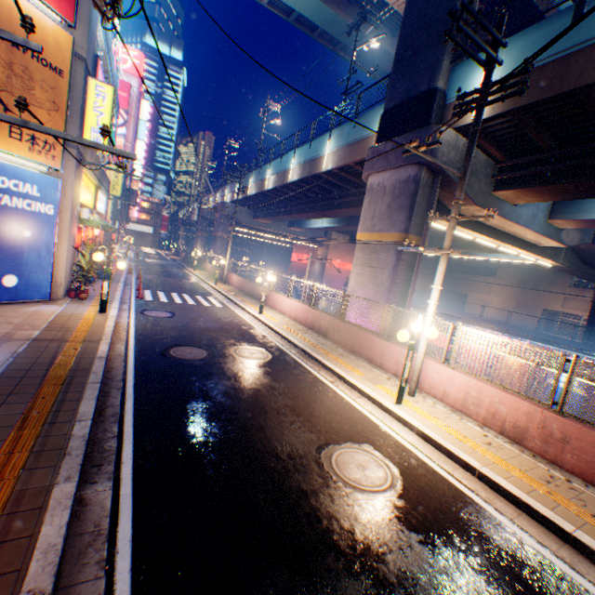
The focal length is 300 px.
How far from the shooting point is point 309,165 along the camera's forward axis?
21.4 m

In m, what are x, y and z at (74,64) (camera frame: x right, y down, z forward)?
(-7.71, -8.06, 10.30)

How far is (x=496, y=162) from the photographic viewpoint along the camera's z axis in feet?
43.9

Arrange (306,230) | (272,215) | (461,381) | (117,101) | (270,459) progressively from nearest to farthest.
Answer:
1. (270,459)
2. (461,381)
3. (117,101)
4. (272,215)
5. (306,230)

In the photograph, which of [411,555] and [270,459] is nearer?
[411,555]

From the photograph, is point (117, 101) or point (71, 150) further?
point (117, 101)

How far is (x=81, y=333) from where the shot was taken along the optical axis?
8.49 m

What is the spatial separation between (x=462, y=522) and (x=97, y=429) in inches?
232

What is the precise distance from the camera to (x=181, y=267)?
127 feet

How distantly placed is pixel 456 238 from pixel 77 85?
33.4 m

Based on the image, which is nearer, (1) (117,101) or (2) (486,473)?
(2) (486,473)

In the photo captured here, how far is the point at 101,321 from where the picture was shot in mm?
9930

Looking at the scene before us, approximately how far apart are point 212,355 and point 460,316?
99.5 feet

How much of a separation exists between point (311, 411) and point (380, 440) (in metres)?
1.60

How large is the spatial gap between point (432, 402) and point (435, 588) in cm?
545

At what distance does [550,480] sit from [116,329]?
468 inches

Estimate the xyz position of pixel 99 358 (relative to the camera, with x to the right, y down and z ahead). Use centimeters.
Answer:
(-474, 145, 711)

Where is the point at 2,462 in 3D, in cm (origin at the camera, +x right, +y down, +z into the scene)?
(-366, 205, 369)

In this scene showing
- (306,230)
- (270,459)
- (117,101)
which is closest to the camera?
(270,459)

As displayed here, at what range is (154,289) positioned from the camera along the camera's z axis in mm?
18906

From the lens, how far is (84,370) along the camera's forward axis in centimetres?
639

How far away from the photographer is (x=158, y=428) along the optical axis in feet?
17.3

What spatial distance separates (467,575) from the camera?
142 inches
